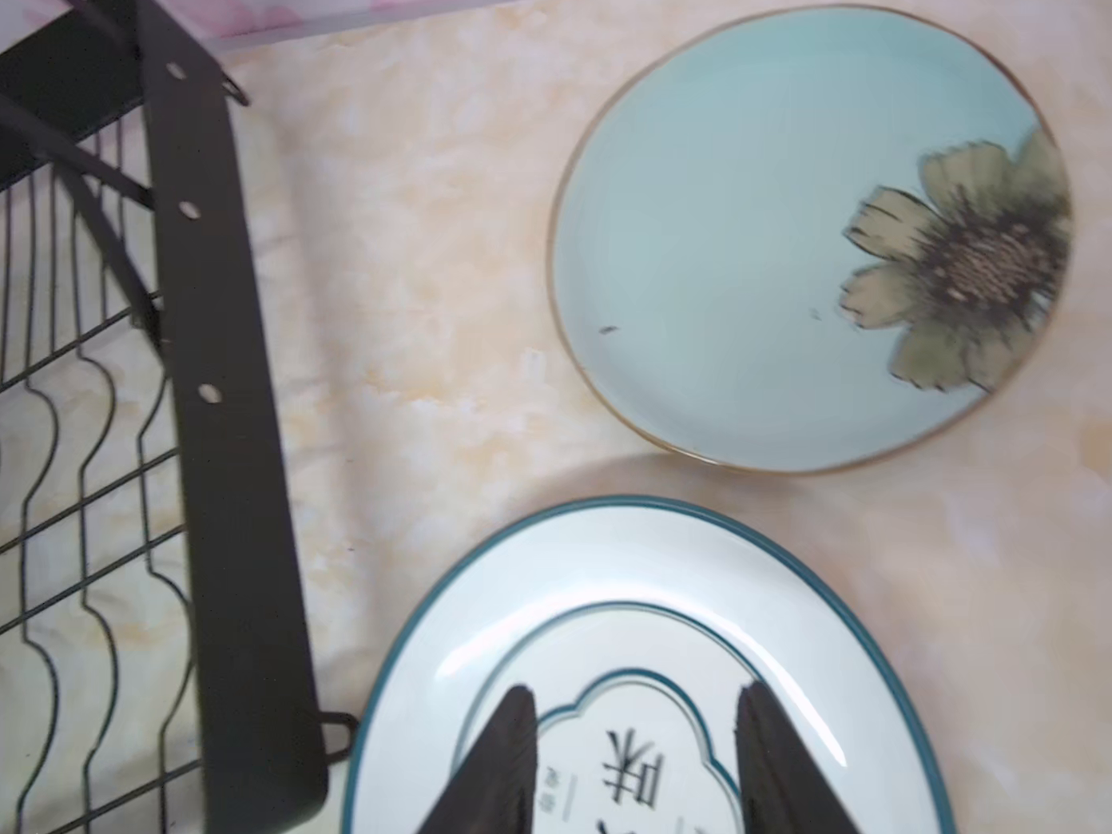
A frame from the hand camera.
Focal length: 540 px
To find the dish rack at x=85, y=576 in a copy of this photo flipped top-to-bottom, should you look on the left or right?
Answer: left
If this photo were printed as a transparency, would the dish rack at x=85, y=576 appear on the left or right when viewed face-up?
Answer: left
